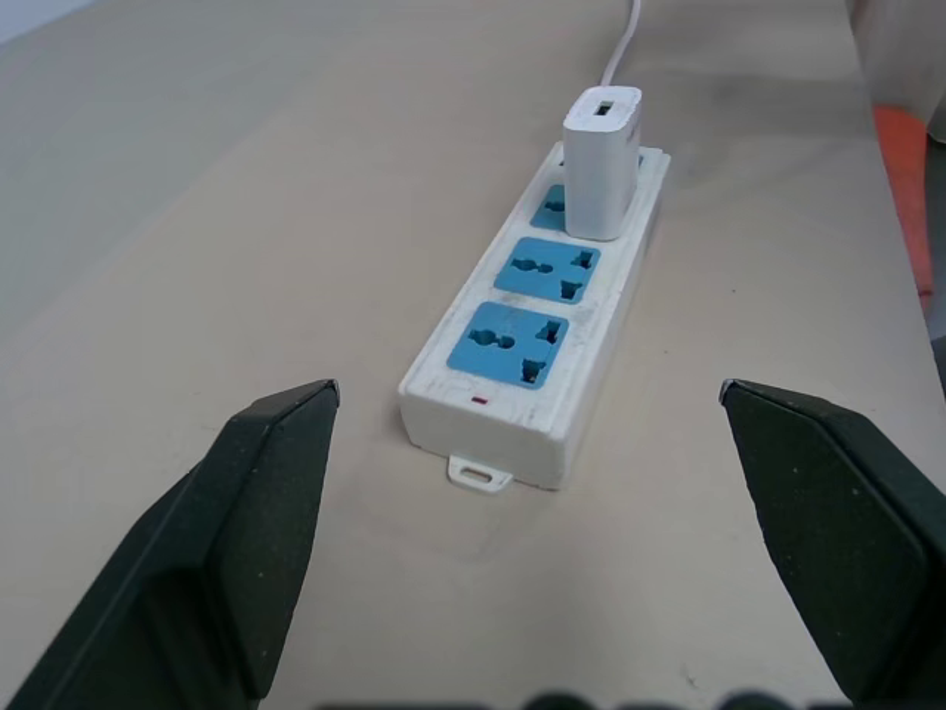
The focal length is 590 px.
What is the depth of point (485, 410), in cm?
17.4
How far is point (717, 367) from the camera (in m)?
0.214
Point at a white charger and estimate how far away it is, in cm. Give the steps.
Position in the image: (602, 122)
Endpoints: (598, 240), (603, 86)
Size in pixels = sqrt((603 - 598)^2 + (240 - 86)^2) = 154 px
Real size: about 5.7 cm
Depth = focal length * real size / size in pixels = 590 * 5.7 / 154 = 21.8 cm
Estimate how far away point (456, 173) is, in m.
0.320
